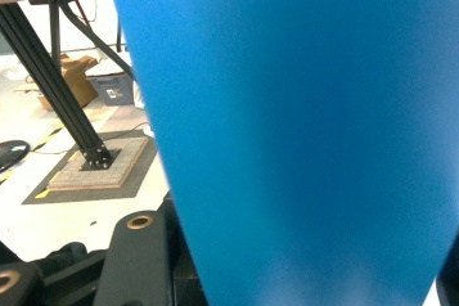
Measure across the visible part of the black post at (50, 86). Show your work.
Real size ≈ 10.4 cm
Edges: (42, 92), (63, 78)
Size in the image = √((63 - 42)² + (92 - 78)²) = 25 px
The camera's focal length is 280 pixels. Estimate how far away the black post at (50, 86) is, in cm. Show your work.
Depth = focal length · real size / size in the image = 280 · 10.4 / 25 = 116.5 cm
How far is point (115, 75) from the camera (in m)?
1.989
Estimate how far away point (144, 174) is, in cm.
145.2
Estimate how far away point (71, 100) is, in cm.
130.8
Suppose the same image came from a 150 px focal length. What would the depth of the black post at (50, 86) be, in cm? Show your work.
Depth = focal length · real size / size in the image = 150 · 10.4 / 25 = 62.4 cm
